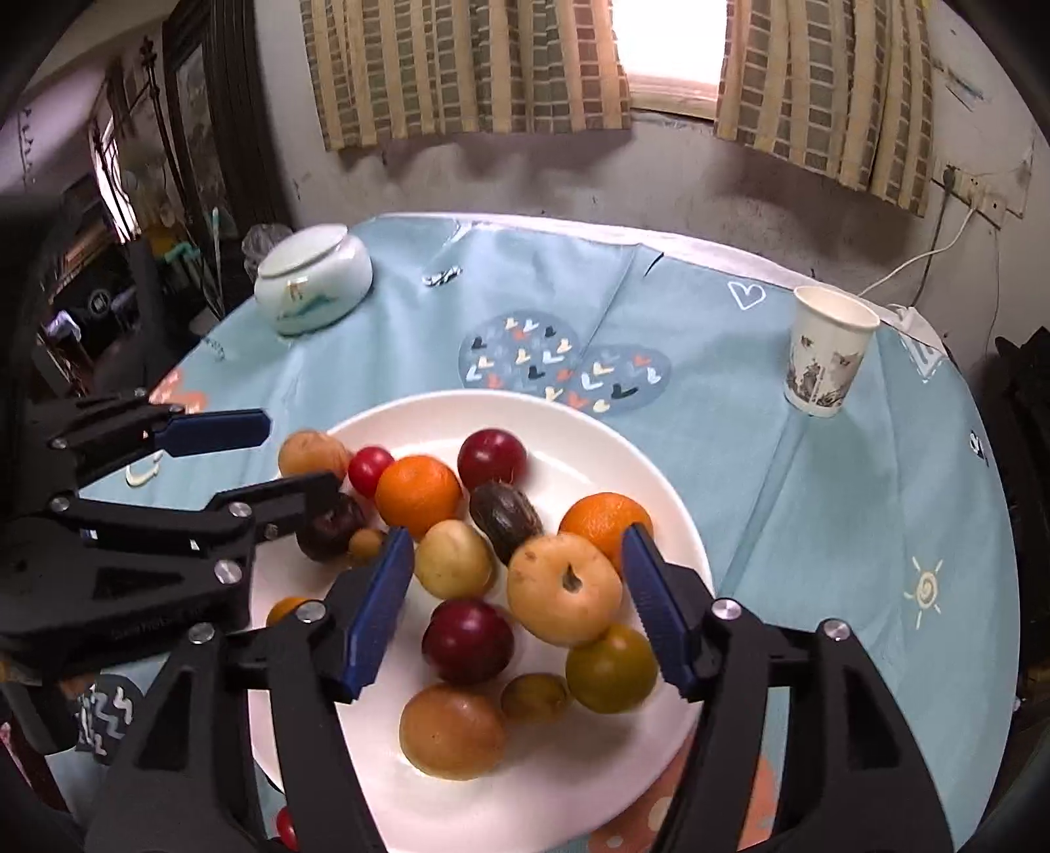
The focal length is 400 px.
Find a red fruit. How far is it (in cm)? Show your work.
Pixel: (490, 454)
Edge pixels: (457, 463), (525, 452)
Span in pixels = √((525 - 457)² + (463 - 452)²) = 69 px
Real span ≈ 3.6 cm
Depth = focal length · real span / span in pixels = 400 · 3.6 / 69 = 20.9 cm
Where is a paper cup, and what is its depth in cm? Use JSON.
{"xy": [833, 330], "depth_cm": 20.1}
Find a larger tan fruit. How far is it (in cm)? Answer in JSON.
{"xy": [563, 588], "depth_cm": 14.5}
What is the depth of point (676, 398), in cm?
27.1
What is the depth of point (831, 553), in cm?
17.8
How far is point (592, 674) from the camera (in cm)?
13.4
